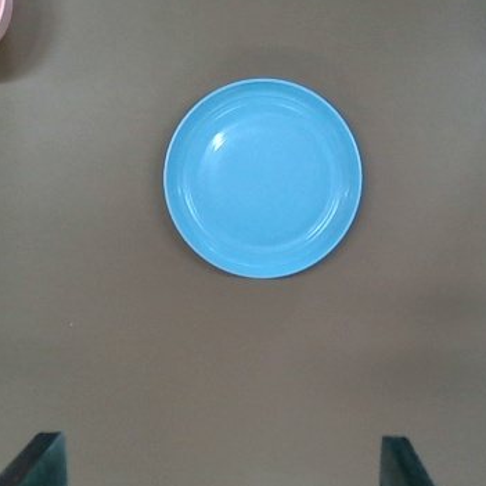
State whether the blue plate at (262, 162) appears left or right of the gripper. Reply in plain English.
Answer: With the gripper as reference, the blue plate at (262, 162) sits to the right.
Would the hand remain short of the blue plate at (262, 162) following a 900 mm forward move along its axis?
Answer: Nope.
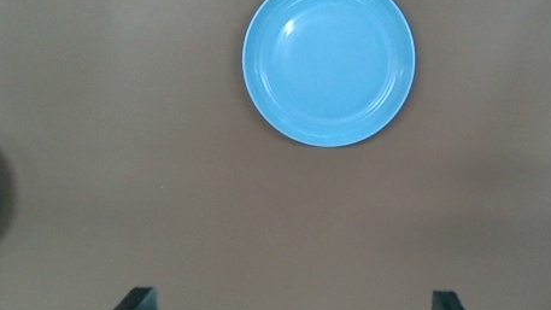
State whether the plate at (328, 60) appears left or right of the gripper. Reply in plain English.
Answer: With the gripper as reference, the plate at (328, 60) sits to the right.
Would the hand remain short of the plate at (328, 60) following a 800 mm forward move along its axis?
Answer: Nope.
